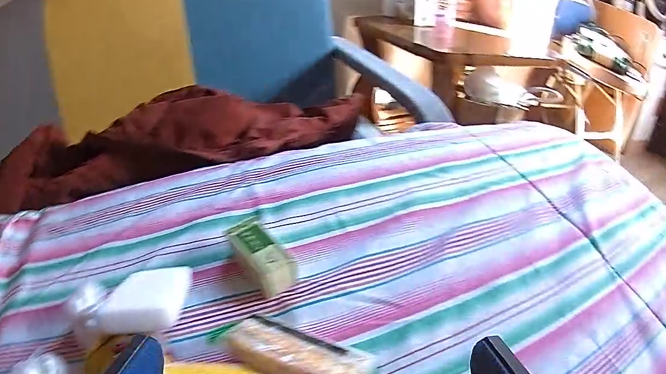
Which way, closer to the camera or farther from it, must the dark red cloth seen at x=174, y=136 be carried to arrive at the small green box seen at x=261, y=262?
Answer:
Closer.
in this photo, which way does the orange wrapped bar have to slide to end up at the white sponge: right or left?
Answer:
Left.
As the camera sees it, how much left or right, up or down, and forward or back does the small green box seen at x=261, y=262 need to travel to get to the orange wrapped bar seen at x=300, y=359? Give it in metres.
Answer:
Right by 0.034 m, down by 0.056 m, back by 0.073 m.
To get to the orange wrapped bar in this view, which way must the dark red cloth seen at x=174, y=136 slide, left or right?
Answer:
Right.
Moving the white sponge toward the dark red cloth seen at x=174, y=136: up or down, as seen in the picture?
Answer:
Up.
